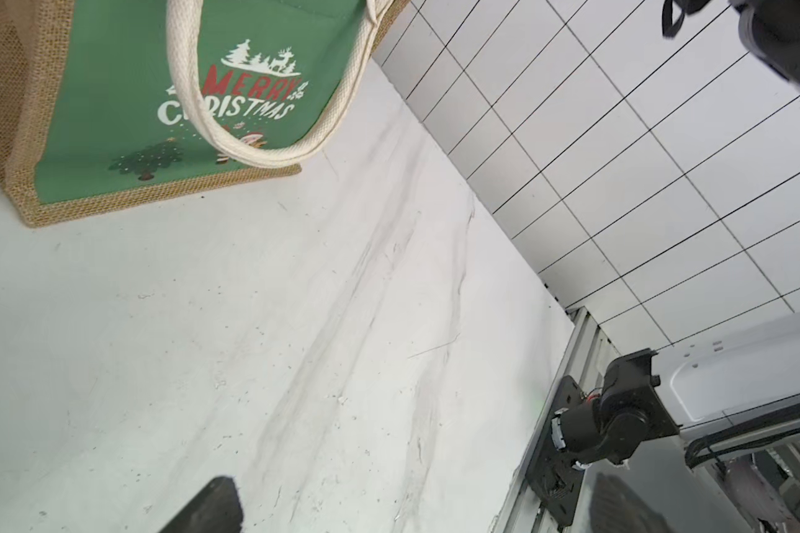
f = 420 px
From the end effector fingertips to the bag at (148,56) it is 0.26 m.
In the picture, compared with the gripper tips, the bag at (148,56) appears higher.
